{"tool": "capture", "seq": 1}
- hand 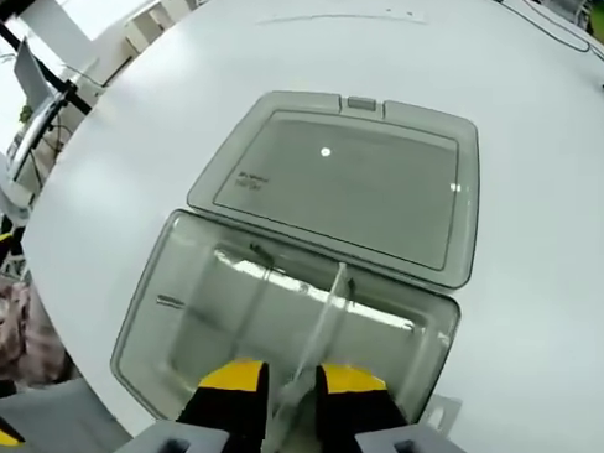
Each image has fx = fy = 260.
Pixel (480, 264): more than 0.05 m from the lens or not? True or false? true
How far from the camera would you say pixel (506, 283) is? 0.121 m
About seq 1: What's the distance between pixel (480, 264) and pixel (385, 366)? 0.083 m
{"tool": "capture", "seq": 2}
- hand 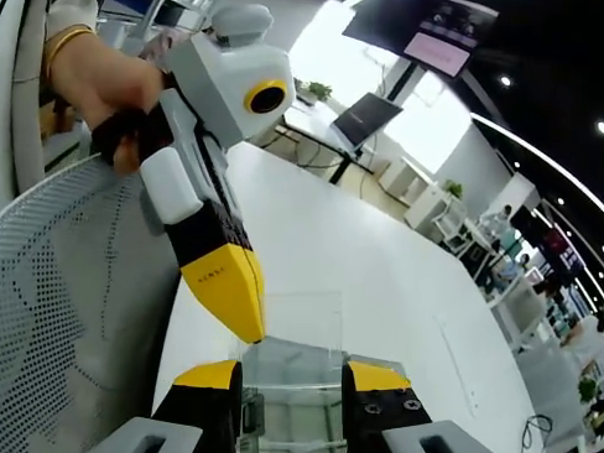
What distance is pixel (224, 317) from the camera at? 0.097 m
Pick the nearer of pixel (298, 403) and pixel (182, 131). pixel (182, 131)
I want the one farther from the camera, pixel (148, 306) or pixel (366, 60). pixel (366, 60)
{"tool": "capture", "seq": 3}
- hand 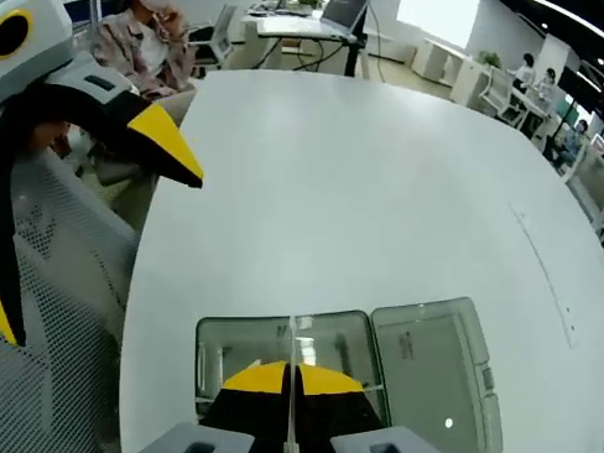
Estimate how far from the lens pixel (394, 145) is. 0.406 m
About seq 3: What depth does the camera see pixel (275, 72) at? 0.573 m
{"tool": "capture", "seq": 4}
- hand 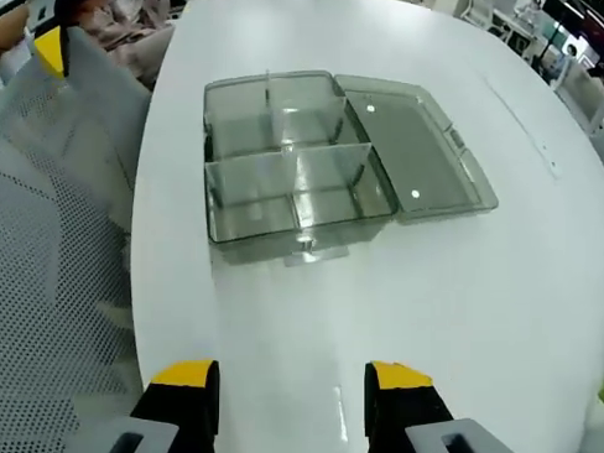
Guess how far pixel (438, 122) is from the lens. 0.228 m
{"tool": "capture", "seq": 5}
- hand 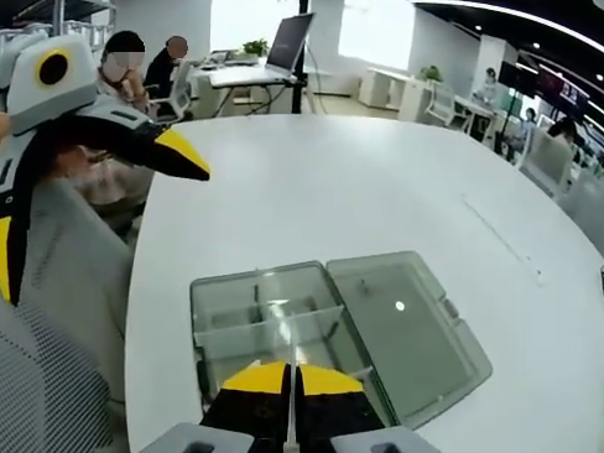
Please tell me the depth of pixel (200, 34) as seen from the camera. 3.317 m
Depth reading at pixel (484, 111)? 2.631 m
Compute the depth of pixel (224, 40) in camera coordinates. 3.499 m
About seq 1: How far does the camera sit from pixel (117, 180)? 0.266 m
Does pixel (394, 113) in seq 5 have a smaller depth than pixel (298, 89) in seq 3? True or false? false
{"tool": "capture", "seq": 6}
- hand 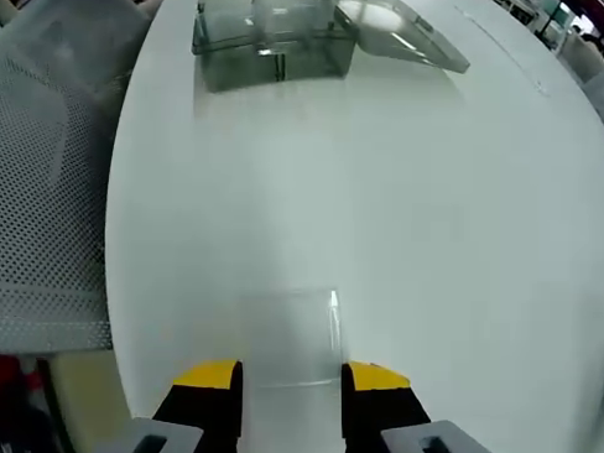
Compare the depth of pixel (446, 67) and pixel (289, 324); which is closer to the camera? pixel (289, 324)
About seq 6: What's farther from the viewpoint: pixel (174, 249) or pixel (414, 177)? pixel (414, 177)
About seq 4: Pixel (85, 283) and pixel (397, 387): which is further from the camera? pixel (85, 283)
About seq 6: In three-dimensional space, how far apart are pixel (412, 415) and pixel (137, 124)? 0.234 m
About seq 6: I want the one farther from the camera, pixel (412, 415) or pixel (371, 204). pixel (371, 204)
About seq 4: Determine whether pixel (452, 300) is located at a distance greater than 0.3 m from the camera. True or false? false
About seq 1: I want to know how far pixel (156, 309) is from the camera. 0.143 m
